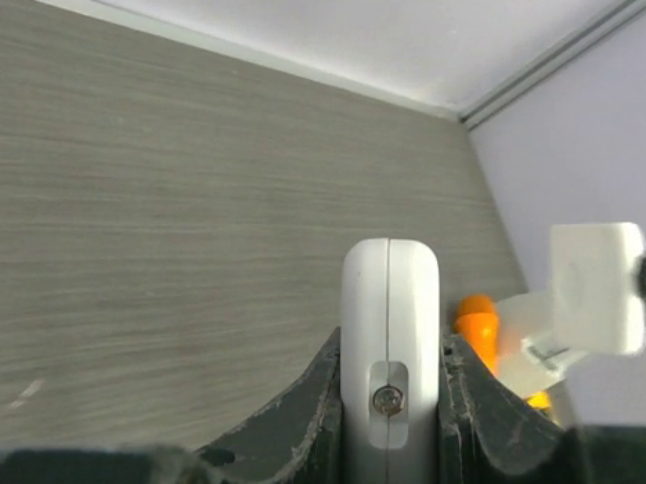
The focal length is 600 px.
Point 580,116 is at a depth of 85.4 cm.
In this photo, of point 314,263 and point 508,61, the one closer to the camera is point 314,263.
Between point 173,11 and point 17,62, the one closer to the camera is point 17,62.
